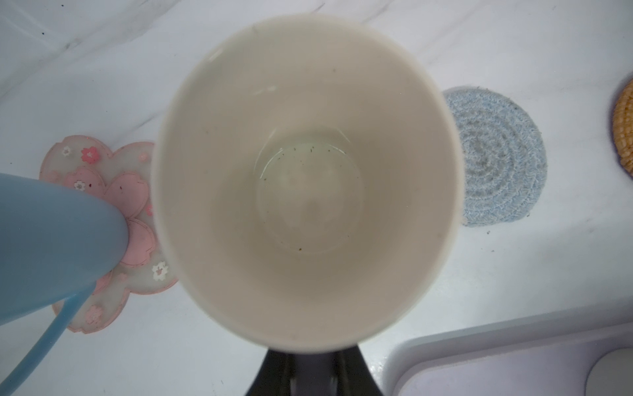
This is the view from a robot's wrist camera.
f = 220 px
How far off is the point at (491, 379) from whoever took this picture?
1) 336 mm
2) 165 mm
2)
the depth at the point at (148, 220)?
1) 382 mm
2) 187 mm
2)
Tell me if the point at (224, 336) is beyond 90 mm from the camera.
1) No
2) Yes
2)
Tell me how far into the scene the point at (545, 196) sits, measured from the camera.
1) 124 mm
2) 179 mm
2)
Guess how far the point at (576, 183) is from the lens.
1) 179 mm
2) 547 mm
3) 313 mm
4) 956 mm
1)
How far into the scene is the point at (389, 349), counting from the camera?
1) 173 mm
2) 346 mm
1)
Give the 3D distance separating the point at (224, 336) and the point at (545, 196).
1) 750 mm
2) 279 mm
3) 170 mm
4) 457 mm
2)
